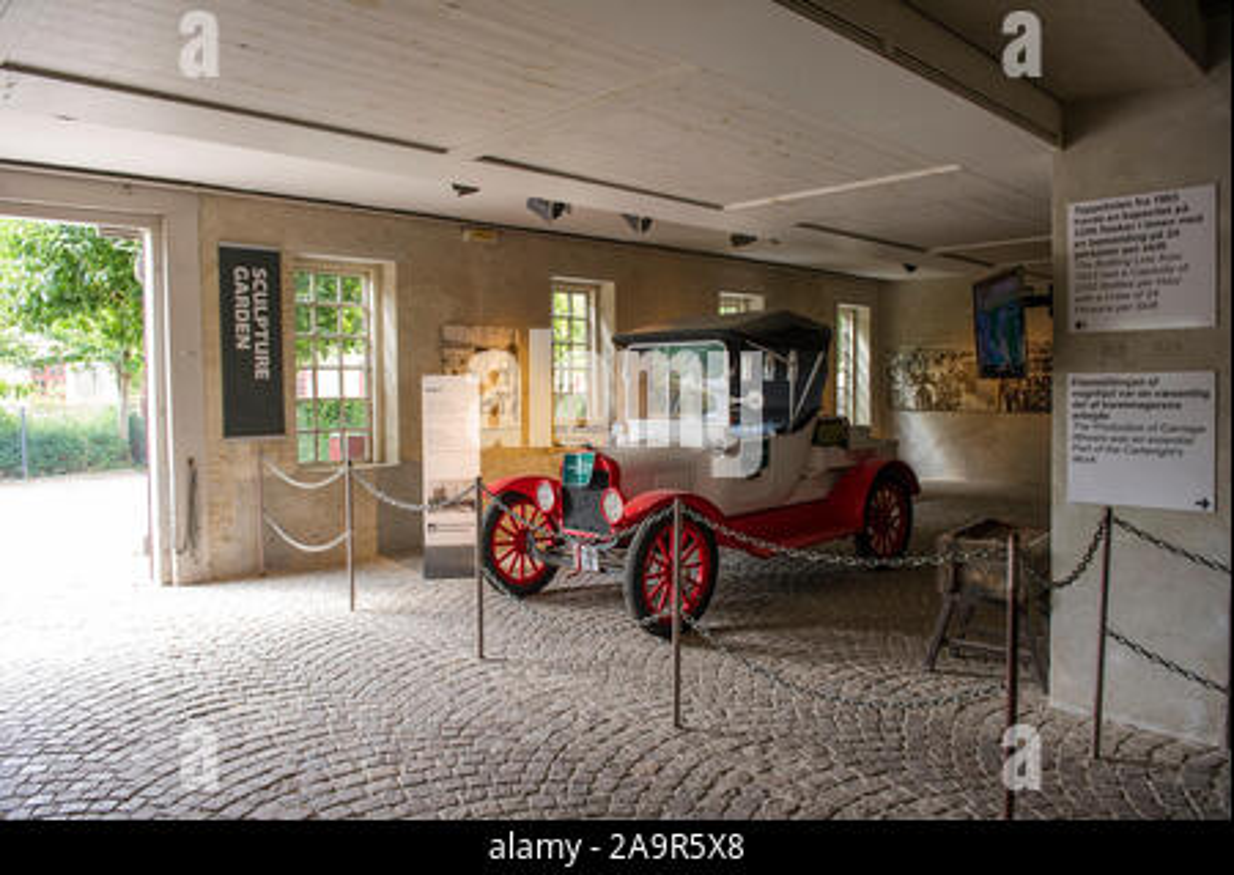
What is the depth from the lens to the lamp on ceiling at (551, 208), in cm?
711.7
